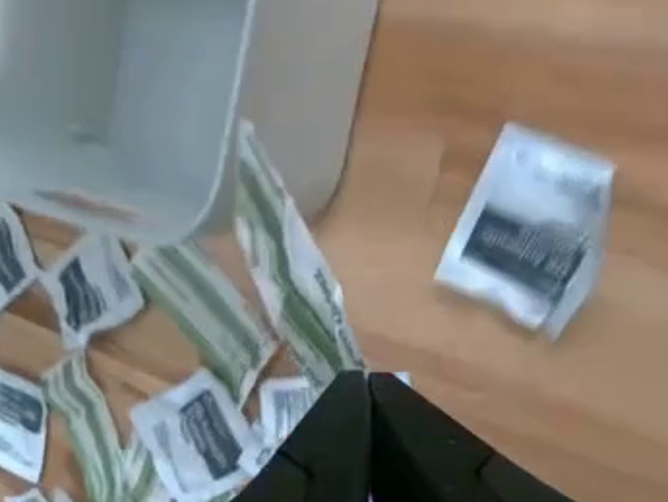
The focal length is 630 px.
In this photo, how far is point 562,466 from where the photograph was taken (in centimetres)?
20.3

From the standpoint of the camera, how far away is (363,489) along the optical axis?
66 mm

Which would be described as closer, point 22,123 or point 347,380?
point 347,380

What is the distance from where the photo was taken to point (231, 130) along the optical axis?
0.537 ft

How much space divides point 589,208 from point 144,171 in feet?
0.614

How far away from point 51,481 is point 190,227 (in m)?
0.222

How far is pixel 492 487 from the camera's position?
0.211 ft

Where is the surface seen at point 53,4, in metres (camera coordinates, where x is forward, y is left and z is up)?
(0.257, 0.115, 0.100)

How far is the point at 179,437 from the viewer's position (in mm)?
276

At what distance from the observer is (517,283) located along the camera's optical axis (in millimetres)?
208

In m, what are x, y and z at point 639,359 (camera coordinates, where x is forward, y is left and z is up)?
(0.192, -0.094, -0.033)

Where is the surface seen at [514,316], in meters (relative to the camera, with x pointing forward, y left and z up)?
(0.209, -0.060, -0.022)

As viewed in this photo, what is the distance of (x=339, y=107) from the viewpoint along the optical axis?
0.221m

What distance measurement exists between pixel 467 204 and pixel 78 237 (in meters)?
0.192

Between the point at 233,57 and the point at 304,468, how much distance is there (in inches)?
8.64

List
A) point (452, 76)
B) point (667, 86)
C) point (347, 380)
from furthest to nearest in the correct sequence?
point (452, 76), point (667, 86), point (347, 380)

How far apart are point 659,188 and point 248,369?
165 mm

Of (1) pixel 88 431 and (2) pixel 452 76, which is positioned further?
(1) pixel 88 431

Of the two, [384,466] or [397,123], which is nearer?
[384,466]

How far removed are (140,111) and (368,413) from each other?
23.2cm

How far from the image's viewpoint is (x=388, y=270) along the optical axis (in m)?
0.230

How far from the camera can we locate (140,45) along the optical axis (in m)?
0.281

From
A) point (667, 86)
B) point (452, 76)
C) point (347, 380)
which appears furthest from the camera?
point (452, 76)
